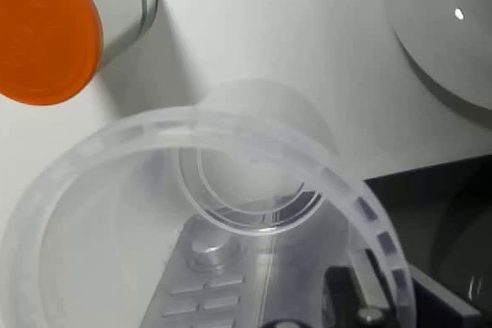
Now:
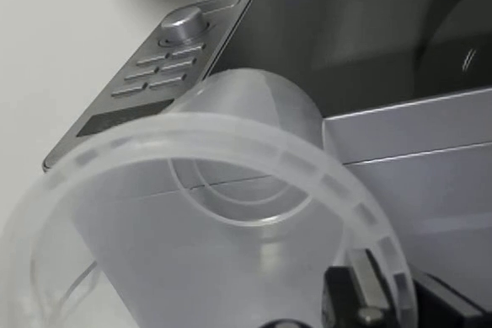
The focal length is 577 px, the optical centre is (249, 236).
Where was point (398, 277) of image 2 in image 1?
on the gripper
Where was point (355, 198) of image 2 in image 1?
moved
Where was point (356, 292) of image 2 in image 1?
on the gripper
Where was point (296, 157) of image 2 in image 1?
moved
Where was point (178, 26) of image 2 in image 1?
[210, 255]
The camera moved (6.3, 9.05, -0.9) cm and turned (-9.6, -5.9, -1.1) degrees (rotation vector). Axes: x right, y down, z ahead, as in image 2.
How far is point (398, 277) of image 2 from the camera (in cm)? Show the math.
In image 1: it moves with the camera, so can't triangulate
Depth: about 15.6 cm
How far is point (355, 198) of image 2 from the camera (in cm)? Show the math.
In image 1: it moved, so can't triangulate
Depth: about 15.6 cm
